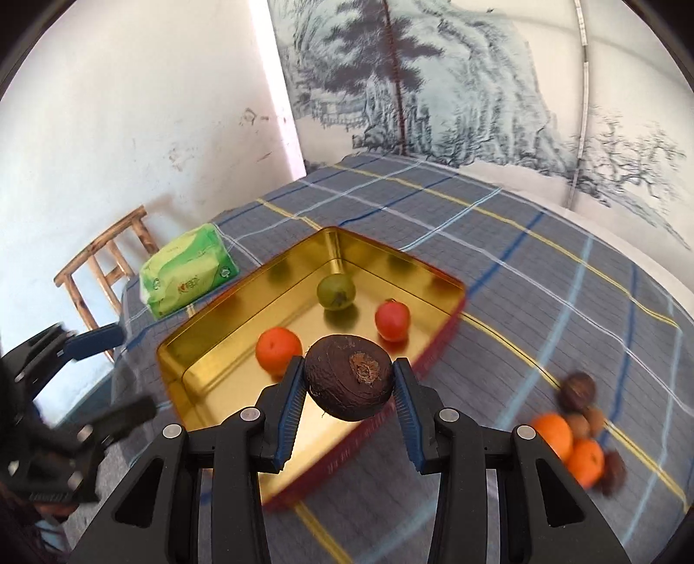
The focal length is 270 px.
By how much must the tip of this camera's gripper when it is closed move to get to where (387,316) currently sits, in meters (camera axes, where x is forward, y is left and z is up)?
(0.095, -0.032, 0.018)

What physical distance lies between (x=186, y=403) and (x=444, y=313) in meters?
0.253

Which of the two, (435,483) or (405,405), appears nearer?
(405,405)

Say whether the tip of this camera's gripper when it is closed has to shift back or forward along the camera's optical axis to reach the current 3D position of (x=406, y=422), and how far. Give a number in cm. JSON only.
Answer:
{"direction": "back", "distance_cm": 4.4}

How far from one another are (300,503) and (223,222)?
0.471 metres

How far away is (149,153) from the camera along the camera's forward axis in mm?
641

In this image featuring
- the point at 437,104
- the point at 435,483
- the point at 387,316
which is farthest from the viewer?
the point at 437,104

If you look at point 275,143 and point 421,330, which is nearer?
point 421,330

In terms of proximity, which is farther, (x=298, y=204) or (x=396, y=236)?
(x=298, y=204)

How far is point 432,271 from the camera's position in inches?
8.95

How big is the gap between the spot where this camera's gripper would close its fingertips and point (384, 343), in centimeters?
11.3

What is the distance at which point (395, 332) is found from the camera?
0.727 feet

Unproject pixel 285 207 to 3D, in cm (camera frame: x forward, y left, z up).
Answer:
(46.5, 11.5, 15.9)

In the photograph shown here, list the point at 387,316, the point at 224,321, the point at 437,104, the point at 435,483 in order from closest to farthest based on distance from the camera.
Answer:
the point at 435,483 → the point at 387,316 → the point at 224,321 → the point at 437,104

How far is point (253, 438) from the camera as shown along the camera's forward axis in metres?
0.069

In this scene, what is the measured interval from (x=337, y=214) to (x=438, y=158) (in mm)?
435

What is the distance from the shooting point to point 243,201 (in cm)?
100.6

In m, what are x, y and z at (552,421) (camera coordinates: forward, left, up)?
(0.130, -0.143, -0.089)

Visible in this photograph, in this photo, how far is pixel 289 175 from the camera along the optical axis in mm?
1101

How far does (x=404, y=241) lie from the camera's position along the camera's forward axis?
1.128 feet

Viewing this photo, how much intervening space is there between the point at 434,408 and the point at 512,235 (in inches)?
13.70

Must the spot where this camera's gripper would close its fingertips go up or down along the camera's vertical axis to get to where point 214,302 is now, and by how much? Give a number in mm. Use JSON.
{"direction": "up", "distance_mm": 29}

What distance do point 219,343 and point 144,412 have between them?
0.497ft

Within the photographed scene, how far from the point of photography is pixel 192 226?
89.6 centimetres

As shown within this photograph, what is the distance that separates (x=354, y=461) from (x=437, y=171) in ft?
1.854

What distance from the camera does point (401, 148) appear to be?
703mm

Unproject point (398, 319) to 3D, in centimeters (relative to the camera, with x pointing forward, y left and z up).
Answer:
(22.0, -4.2, -2.2)
